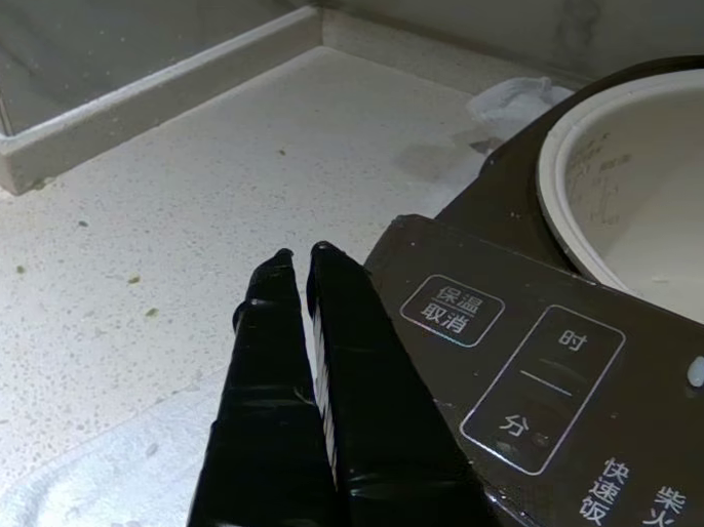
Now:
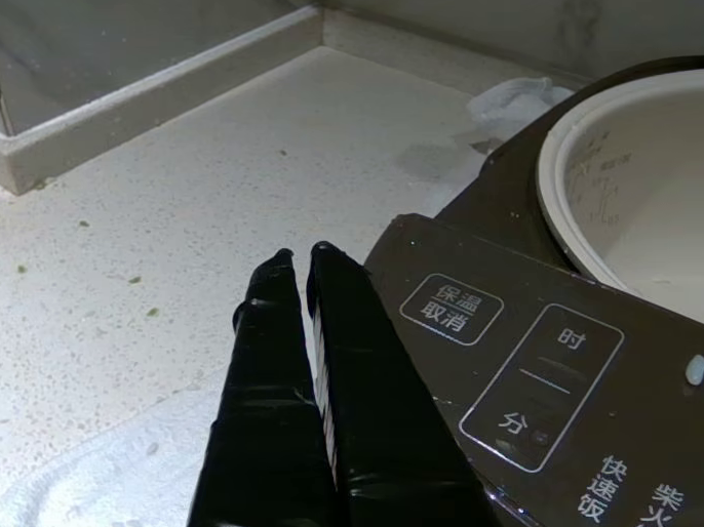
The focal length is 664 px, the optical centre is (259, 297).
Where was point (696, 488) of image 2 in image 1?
[698, 491]
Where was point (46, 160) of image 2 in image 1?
[45, 160]
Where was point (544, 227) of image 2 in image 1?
[544, 227]
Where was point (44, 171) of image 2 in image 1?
[43, 171]
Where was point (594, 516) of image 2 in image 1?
[596, 519]
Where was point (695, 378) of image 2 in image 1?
[697, 380]
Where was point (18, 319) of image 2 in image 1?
[17, 319]
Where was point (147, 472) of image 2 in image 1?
[146, 473]
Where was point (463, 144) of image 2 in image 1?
[462, 143]
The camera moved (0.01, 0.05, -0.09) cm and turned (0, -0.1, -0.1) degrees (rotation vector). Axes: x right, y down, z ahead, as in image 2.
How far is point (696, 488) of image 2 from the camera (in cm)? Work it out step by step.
Match in image 1: (698, 491)
Lens distortion: small
With the camera's turn undone = (698, 491) rotated by (0, 0.1, 0.1) degrees = (699, 492)
Parallax in y = 492 - 488 = 4 px, too small to triangulate
Estimated depth: about 13.3 cm
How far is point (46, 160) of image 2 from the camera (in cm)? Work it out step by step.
Match in image 1: (45, 160)
Lens distortion: small
With the camera's turn undone = (45, 160) rotated by (0, 0.1, 0.1) degrees = (47, 160)
Parallax in x = 47 - 46 = 1 px, too small to triangulate
Estimated depth: about 58.3 cm
